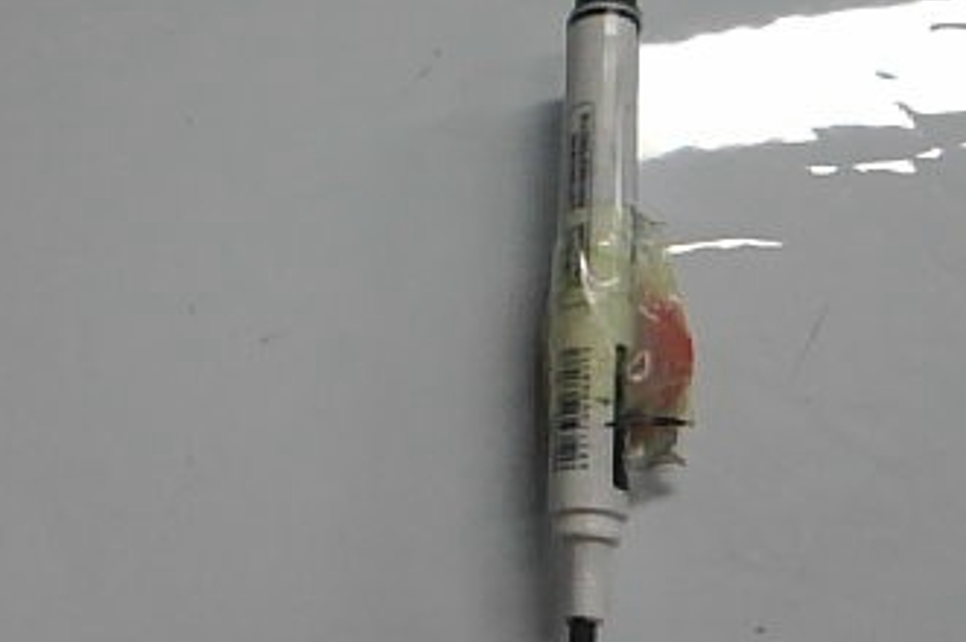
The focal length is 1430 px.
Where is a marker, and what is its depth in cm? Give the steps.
Position in the image: (590, 269)
Opposite edges: (546, 324), (631, 325)
Apparent span = sqrt((631 - 546)^2 + (325 - 324)^2) = 85 px
Physical span: about 1.6 cm
Depth = focal length * physical span / apparent span = 1430 * 1.6 / 85 = 26.9 cm
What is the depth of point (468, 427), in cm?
29.3
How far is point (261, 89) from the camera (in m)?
0.326
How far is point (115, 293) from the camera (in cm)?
31.1
